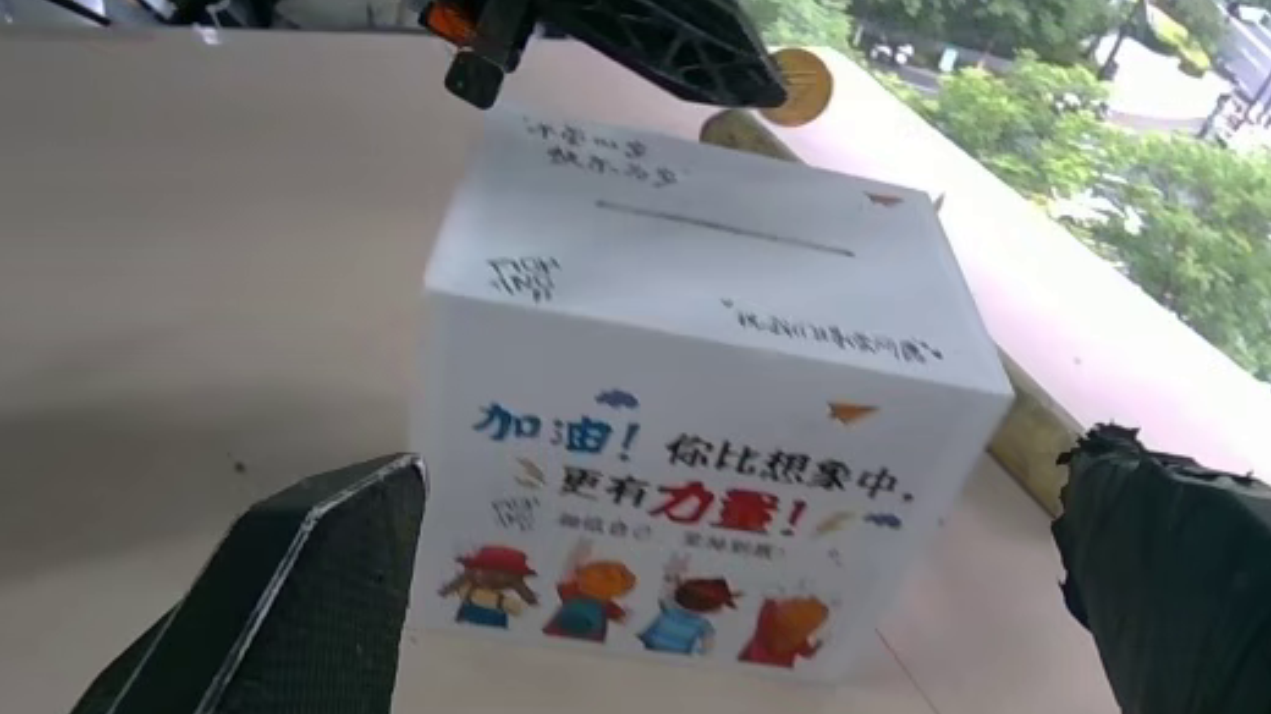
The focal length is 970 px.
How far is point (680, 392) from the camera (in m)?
0.29
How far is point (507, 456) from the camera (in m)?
0.30
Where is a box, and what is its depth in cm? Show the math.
Pixel: (688, 463)
Edges: (423, 365), (988, 438)
Apparent size = sqrt((988 - 423)^2 + (438 - 365)^2) = 570 px
Physical size: about 17.2 cm
Depth = focal length * physical size / apparent size = 970 * 17.2 / 570 = 29.3 cm
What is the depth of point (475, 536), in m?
0.32
